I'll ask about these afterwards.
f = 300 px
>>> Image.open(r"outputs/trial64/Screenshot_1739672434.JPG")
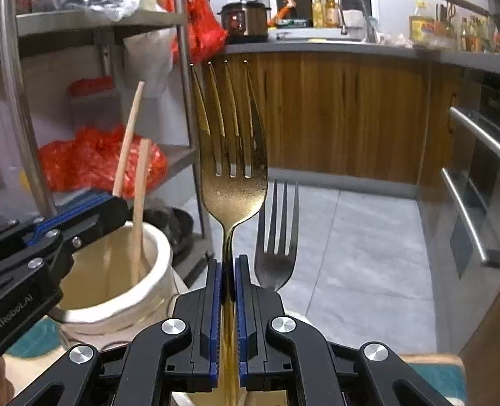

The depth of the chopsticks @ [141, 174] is 16.6 centimetres.
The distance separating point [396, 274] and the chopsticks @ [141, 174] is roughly 110.3 centimetres.
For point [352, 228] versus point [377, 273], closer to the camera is point [377, 273].
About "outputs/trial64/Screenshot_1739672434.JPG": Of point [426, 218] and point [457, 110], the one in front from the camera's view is point [457, 110].
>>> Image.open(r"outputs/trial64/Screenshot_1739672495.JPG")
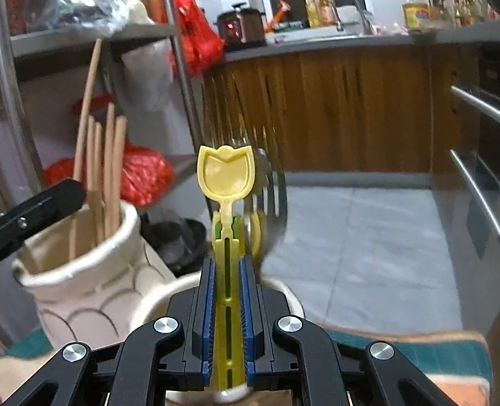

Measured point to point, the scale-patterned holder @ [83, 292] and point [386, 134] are 151.8 centimetres apart.
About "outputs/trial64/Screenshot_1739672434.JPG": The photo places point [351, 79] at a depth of 130.8 centimetres.
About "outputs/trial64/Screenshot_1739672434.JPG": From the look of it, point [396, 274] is 102.6 centimetres from the camera.
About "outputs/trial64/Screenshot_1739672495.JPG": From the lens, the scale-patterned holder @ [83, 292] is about 11.9 centimetres away.
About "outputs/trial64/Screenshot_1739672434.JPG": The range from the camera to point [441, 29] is 125.2 centimetres.
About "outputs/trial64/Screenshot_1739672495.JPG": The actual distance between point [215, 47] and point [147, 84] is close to 51.4 centimetres.
